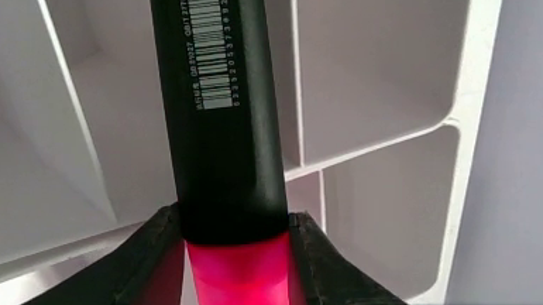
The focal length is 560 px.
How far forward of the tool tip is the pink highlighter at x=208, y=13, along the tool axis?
0.7 in
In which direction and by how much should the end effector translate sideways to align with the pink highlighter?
0.2 in left
